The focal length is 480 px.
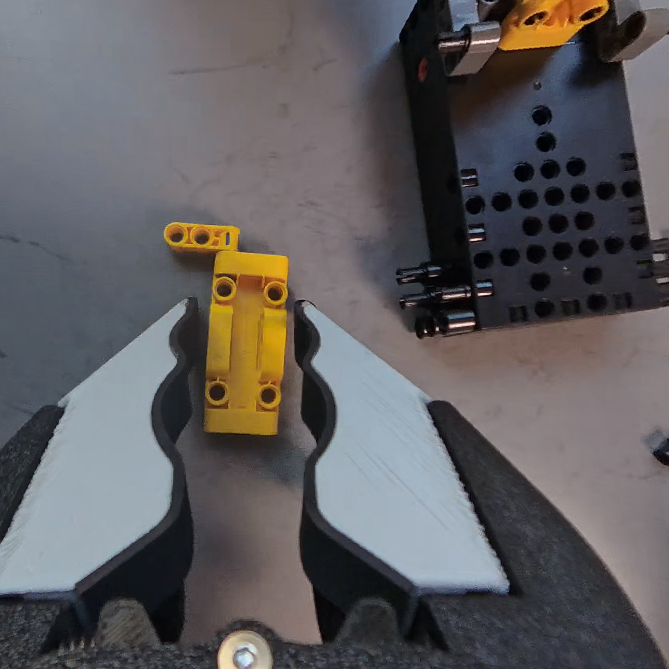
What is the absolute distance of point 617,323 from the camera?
0.607ft

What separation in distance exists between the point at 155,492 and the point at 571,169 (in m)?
0.153

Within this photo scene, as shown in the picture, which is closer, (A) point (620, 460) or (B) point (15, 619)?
(B) point (15, 619)

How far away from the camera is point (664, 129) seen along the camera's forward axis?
197mm

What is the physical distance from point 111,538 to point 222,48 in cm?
15.9

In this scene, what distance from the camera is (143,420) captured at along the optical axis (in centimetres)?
8.4

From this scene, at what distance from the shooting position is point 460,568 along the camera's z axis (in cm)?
6.8

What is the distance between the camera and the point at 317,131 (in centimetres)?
16.5

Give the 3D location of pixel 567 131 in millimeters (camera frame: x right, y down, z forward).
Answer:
(65, -59, 158)

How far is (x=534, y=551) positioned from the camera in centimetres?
7.2

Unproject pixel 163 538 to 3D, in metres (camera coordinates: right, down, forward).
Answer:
(-0.025, 0.030, 0.064)

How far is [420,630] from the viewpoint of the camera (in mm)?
66

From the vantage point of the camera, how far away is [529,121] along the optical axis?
0.155 metres

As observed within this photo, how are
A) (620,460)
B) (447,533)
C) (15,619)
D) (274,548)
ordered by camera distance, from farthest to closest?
(620,460) → (274,548) → (447,533) → (15,619)

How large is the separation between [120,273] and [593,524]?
17.8cm

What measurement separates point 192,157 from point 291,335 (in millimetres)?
68

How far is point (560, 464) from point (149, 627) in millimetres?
155

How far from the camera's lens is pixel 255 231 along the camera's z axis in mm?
157

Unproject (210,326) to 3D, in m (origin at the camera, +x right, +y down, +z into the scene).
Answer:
(-0.040, -0.002, 0.143)

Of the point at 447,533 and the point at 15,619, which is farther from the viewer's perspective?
the point at 447,533

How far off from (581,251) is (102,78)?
0.162 m

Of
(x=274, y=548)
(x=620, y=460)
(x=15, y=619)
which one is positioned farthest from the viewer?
(x=620, y=460)
